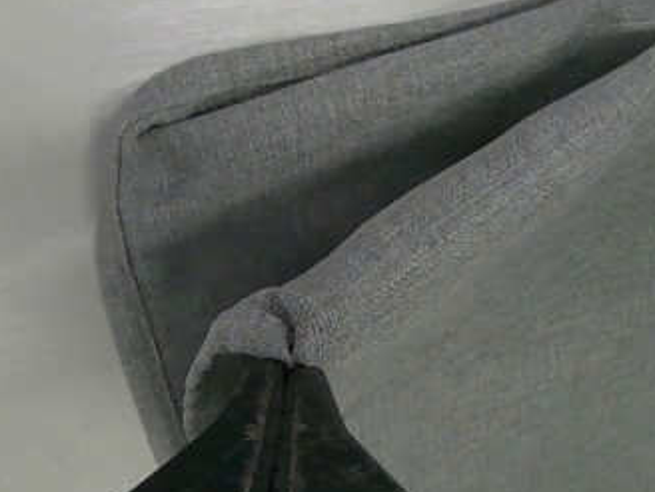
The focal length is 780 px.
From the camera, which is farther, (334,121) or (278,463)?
(334,121)

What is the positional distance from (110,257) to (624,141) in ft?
0.466

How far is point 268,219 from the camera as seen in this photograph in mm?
199

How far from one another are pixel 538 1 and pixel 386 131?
2.41 inches

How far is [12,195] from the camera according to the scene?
17.5 cm

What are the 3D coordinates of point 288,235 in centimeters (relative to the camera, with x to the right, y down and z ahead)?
(-1.0, -0.3, 20.2)

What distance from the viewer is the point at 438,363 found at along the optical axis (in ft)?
0.779

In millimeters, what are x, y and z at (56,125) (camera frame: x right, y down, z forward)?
(-60, -27, 175)

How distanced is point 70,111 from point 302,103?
0.179 feet

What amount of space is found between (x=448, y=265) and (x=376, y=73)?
0.178ft

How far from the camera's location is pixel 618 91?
21.3 centimetres

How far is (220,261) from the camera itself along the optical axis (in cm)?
19.7

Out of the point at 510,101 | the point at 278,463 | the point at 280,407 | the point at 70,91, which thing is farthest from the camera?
the point at 510,101

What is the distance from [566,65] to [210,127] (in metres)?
0.103

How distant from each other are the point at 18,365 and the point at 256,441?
10.8 cm

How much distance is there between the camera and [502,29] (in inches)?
8.41

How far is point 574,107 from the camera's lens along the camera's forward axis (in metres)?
0.206

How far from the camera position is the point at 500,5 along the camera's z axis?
21.7 cm

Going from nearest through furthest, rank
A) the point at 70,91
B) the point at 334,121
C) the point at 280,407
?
the point at 280,407
the point at 70,91
the point at 334,121

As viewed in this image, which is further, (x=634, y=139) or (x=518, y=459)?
(x=518, y=459)

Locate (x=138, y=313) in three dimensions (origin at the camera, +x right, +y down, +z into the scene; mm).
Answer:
(-47, 17, 193)

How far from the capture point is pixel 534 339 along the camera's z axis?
254 millimetres

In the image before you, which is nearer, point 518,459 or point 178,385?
point 178,385
